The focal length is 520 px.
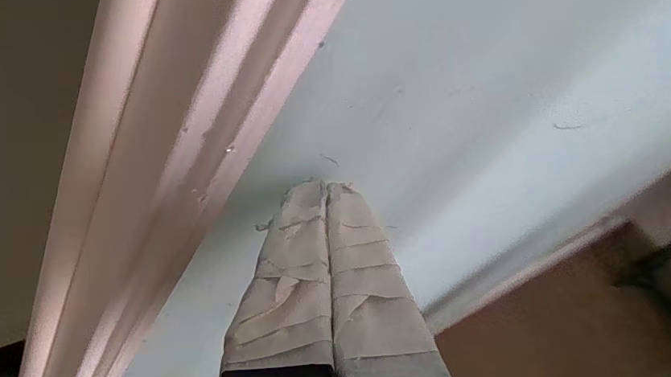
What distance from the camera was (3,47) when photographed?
46.1 cm

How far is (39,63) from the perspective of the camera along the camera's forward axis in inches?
18.46

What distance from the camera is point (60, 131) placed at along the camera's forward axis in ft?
1.418

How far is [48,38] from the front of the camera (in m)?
0.497

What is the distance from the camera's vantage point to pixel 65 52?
0.496 metres

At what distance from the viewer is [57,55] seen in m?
0.489

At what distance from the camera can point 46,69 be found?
18.48 inches
